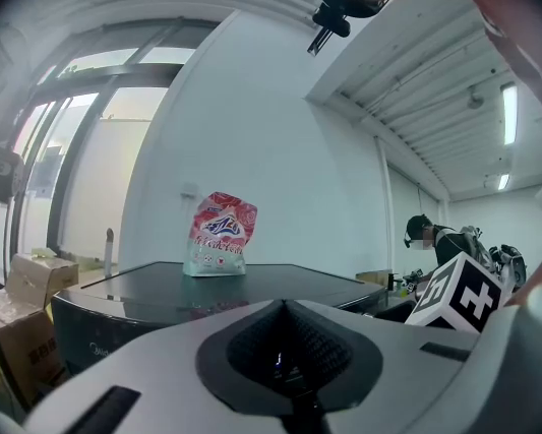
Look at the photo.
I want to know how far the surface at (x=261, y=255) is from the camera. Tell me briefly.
The surface at (x=261, y=255) is at a depth of 97.3 centimetres.
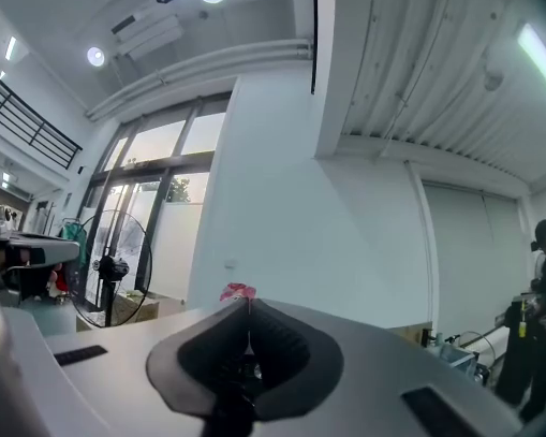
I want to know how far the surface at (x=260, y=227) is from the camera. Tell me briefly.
The surface at (x=260, y=227) is at a depth of 154.7 centimetres.
